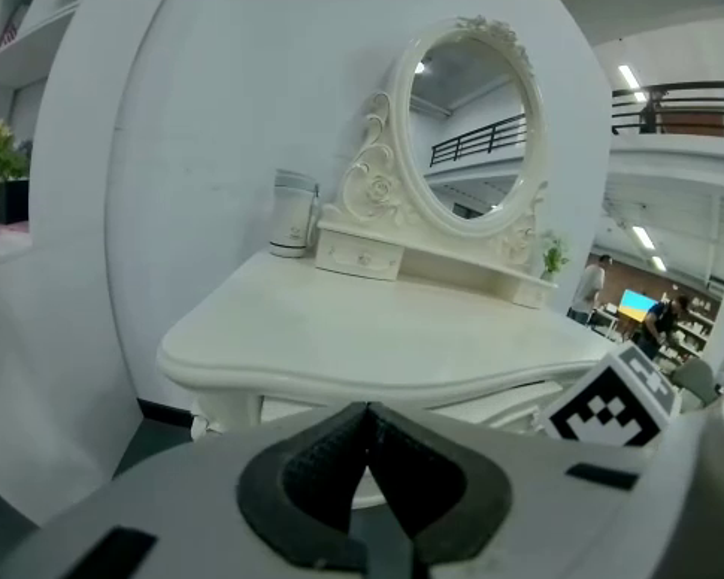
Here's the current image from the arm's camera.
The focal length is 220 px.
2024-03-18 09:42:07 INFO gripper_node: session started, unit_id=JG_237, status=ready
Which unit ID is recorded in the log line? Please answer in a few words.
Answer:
JG_237
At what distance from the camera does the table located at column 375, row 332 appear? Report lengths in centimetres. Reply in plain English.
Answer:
That's 24.8 centimeters.
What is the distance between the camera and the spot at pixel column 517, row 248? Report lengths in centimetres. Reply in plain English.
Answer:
Around 64.6 centimeters.
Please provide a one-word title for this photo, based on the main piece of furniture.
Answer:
Vanity
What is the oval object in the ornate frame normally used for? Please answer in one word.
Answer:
Reflection
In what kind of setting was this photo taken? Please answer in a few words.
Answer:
A large indoor space
